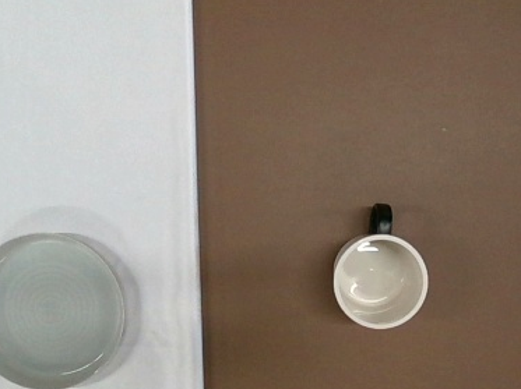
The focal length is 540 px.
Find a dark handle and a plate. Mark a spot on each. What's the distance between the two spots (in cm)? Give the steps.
Dark handle: at (382, 216), depth ≈ 58.9 cm
Plate: at (43, 301), depth ≈ 63.0 cm
Difference in the image plane ≈ 40.1 cm
Depth difference = 63.0 - 58.9 = 4.1 cm
Distance = √(difference in the image plane² + depth difference²) = √(40.1² + 4.1²) = 40.3 cm
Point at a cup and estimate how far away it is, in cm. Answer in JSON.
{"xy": [379, 269], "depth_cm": 62.3}
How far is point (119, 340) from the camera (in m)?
0.635
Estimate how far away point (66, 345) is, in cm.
63.3
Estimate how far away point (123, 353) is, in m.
0.638
